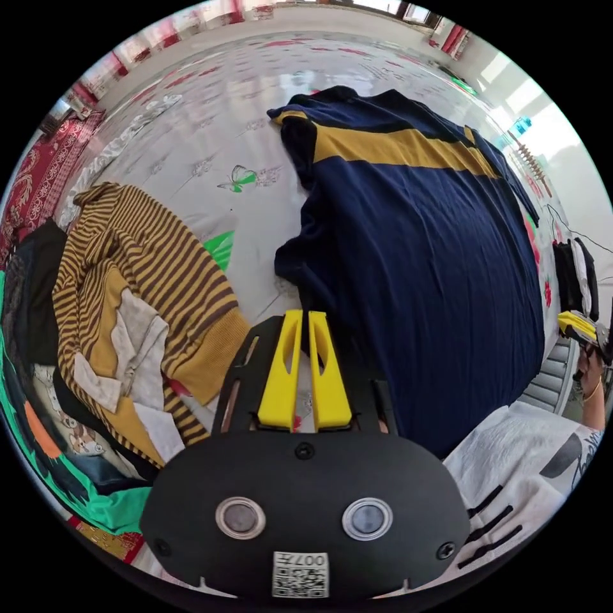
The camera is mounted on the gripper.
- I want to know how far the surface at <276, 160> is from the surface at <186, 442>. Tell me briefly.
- Somewhere around 42 centimetres.
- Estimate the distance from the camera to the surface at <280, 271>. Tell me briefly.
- Maybe 19 centimetres.
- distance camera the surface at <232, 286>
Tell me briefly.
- Estimated at 19 centimetres.
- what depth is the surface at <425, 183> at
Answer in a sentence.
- Its depth is about 19 centimetres.
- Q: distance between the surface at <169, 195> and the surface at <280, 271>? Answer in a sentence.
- It's about 23 centimetres.
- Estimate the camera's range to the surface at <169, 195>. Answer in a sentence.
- The depth is 19 centimetres.
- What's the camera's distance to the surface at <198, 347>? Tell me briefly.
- 17 centimetres from the camera.
